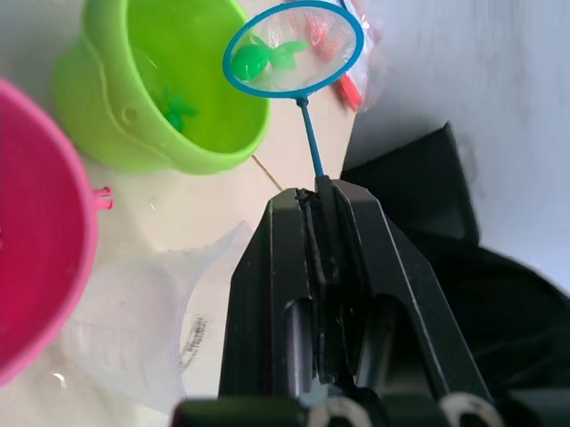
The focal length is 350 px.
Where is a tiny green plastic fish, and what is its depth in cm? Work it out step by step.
Location: (252, 58)
Edges: (231, 64), (307, 44)
Size in the image = √((307 - 231)² + (64 - 44)²) = 79 px
Actual size ≈ 4.2 cm
Distance from the camera = focal length · actual size / size in the image = 350 · 4.2 / 79 = 18.6 cm
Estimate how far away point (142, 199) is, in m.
0.236
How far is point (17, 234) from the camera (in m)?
0.157
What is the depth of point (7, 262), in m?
0.158
